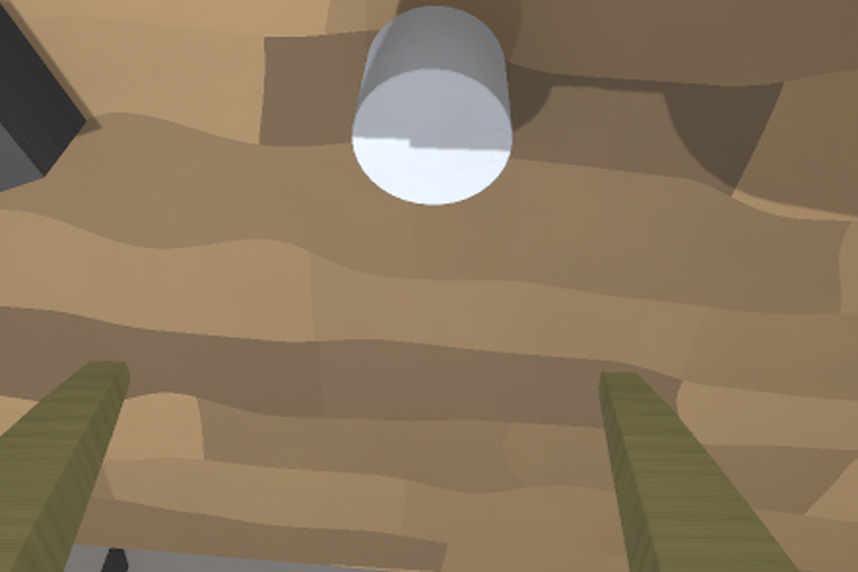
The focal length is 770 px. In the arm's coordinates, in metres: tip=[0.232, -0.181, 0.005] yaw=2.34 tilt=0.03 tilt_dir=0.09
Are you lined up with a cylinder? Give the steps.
Cylinder: at (433, 107)
Where the gripper would land: (399, 91)
Error right in the picture ≈ 0.009 m
Error up in the picture ≈ -0.003 m
Picture right, in the arm's axes = (cos(yaw), sin(yaw)) = (cos(2.34), sin(2.34)) = (-0.696, 0.718)
Picture up, in the arm's axes = (-sin(yaw), cos(yaw)) = (-0.718, -0.696)
Move = error right × picture right + error up × picture up = 0.009 × (-0.696, 0.718) + (-0.003) × (-0.718, -0.696) = (-0.004, 0.009) m
Goal = tip + move = (0.232, -0.181) + (-0.004, 0.009) = (0.228, -0.172) m
Length of the move = √((-0.004)² + 0.009²) = 0.010 m
Lined up (within 0.02 m)? 0.010 < 0.02, so yes
